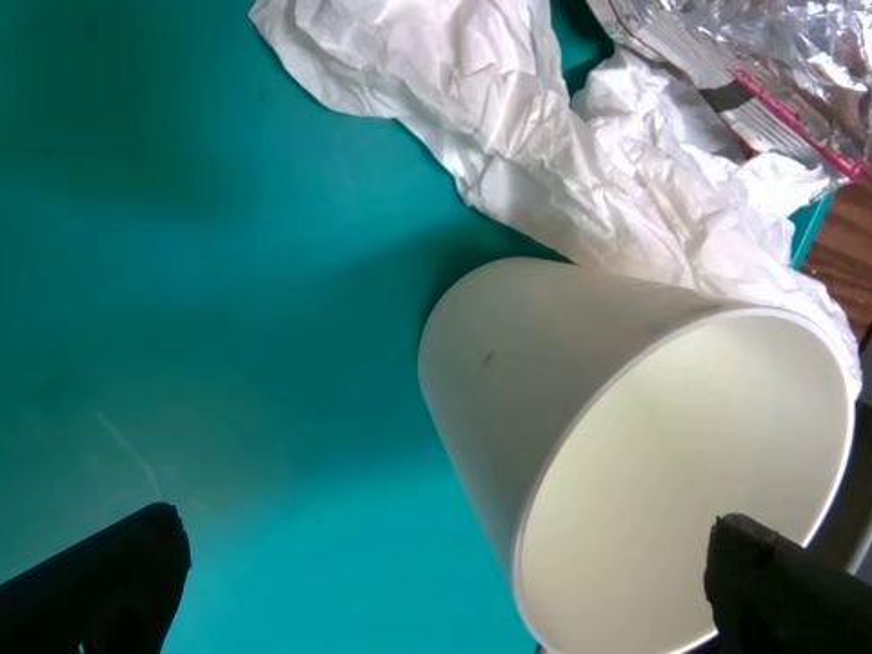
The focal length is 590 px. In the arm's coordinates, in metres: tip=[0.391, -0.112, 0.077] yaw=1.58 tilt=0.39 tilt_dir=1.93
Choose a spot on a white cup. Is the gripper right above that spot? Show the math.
White cup: pixel (638, 400)
Spot straight below the gripper: (341, 362)
Offset right in the picture ≈ 0.071 m
Offset up in the picture ≈ -0.006 m
Picture right, in the arm's axes = (cos(yaw), sin(yaw)) = (cos(1.58), sin(1.58)) = (-0.009, 1.000)
Picture up, in the arm's axes = (-sin(yaw), cos(yaw)) = (-1.000, -0.009)
Move = offset right × picture right + offset up × picture up = 0.071 × (-0.009, 1.000) + (-0.006) × (-1.000, -0.009) = (0.005, 0.071) m
Goal = tip + move = (0.391, -0.112) + (0.005, 0.071) = (0.396, -0.041) m
Length of the move = √(0.005² + 0.071²) = 0.071 m
Lined up (within 0.02 m)? 0.071 ≥ 0.02, so no
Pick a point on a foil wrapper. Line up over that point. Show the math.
Foil wrapper: pixel (787, 62)
Spot straight below the gripper: (341, 362)
Offset right in the picture ≈ 0.110 m
Offset up in the picture ≈ 0.080 m
Picture right, in the arm's axes = (cos(yaw), sin(yaw)) = (cos(1.58), sin(1.58)) = (-0.009, 1.000)
Picture up, in the arm's axes = (-sin(yaw), cos(yaw)) = (-1.000, -0.009)
Move = offset right × picture right + offset up × picture up = 0.110 × (-0.009, 1.000) + 0.080 × (-1.000, -0.009) = (-0.081, 0.109) m
Goal = tip + move = (0.391, -0.112) + (-0.081, 0.109) = (0.310, -0.003) m
Length of the move = √((-0.081)² + 0.109²) = 0.136 m
Lined up already (within 0.02 m)? 0.136 ≥ 0.02, so no
